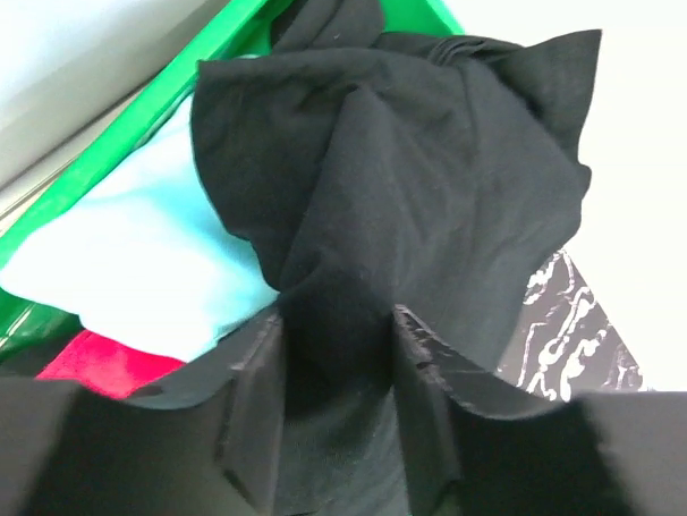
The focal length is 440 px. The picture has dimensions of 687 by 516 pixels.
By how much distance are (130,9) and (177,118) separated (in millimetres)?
43

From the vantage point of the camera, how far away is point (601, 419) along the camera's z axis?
34 mm

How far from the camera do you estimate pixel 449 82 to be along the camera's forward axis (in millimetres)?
183

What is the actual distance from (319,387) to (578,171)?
0.176 metres

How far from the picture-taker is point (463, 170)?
179mm

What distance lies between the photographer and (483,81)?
0.194 m

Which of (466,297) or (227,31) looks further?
(227,31)

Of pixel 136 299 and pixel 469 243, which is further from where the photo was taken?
pixel 469 243

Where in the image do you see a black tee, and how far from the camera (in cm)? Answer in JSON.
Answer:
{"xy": [435, 187], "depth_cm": 17.0}

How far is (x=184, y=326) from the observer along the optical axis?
0.492ft

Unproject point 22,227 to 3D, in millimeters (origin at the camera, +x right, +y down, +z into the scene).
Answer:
(-112, -11, 154)

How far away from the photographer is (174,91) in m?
0.189

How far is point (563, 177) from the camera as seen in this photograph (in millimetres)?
212

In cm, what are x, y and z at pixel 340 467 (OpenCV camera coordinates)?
(-0.1, 7.0, 14.6)

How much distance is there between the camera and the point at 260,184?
160 mm

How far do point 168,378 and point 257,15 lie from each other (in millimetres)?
218

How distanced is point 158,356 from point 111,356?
0.016m
